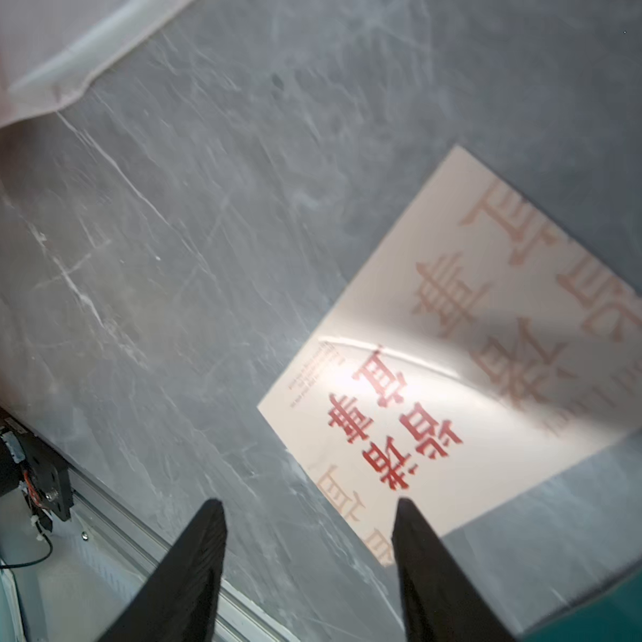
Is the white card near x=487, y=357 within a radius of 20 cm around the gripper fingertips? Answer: yes
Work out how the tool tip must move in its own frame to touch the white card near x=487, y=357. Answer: 6.1 cm right, 2.0 cm up, 4.2 cm forward
